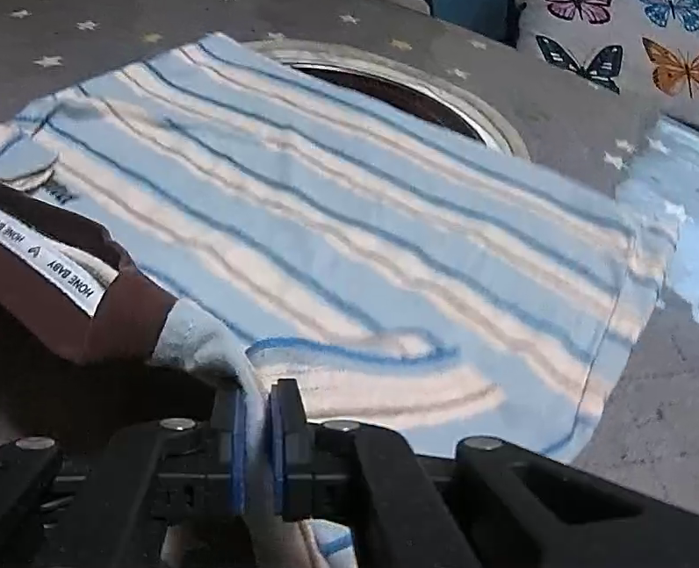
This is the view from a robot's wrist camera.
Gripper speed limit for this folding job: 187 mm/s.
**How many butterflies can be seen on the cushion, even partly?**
Four butterflies can be seen.

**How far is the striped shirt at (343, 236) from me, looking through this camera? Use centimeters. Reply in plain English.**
Roughly 36.1 centimeters from the viewpoint.

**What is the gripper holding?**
Part of some fabric

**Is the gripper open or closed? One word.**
Closed

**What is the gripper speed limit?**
187 mm/s

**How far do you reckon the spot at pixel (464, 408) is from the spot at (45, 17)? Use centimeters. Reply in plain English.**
roughly 56.0 centimeters

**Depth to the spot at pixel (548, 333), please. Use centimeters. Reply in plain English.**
It's about 32.2 centimeters away.

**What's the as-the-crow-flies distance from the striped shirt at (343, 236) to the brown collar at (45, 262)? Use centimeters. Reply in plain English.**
~20.2 centimeters

